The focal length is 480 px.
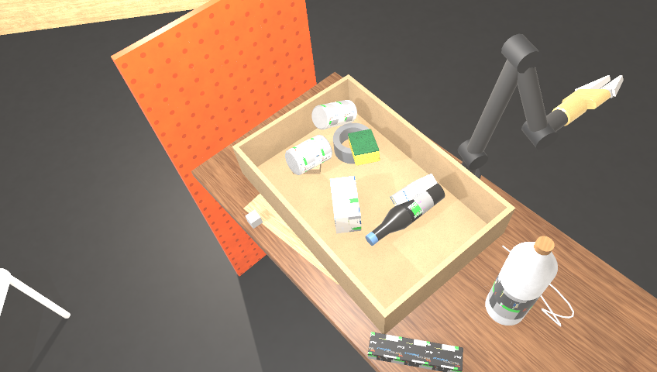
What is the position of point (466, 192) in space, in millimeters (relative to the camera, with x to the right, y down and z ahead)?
(346, 17, 1206)

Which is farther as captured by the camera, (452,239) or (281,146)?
(281,146)

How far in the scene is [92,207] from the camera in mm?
2511

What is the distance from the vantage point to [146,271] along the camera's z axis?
2275mm

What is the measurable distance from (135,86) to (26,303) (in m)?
1.567

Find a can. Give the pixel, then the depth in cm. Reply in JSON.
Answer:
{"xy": [334, 114], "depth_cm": 127.9}

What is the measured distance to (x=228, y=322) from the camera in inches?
82.84

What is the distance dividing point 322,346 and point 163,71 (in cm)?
129.4

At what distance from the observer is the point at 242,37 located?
4.547 ft

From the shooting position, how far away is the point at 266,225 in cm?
126.1

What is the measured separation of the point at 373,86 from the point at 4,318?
2.220m

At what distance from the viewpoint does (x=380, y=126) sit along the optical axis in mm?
1378

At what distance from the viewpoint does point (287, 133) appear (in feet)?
4.459

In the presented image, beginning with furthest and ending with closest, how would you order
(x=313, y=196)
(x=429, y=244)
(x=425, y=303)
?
(x=313, y=196), (x=429, y=244), (x=425, y=303)

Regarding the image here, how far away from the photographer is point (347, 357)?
1978 millimetres

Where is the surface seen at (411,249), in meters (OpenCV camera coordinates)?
(0.205, 0.157, 1.187)

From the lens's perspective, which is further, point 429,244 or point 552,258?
point 429,244

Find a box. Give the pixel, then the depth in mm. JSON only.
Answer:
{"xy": [345, 204], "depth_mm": 1185}

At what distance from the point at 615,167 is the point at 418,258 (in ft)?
5.718

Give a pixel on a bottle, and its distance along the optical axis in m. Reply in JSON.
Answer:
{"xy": [406, 213], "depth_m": 1.180}
